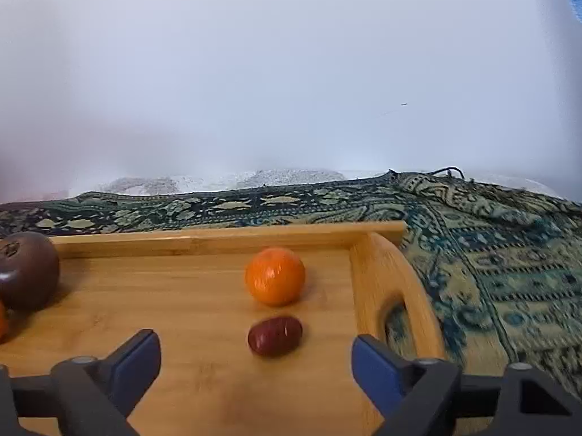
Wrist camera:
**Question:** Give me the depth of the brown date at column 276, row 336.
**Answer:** 22.2 cm.

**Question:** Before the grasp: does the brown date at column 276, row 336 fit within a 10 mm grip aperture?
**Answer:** No.

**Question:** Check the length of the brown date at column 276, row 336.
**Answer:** 3.0 cm.

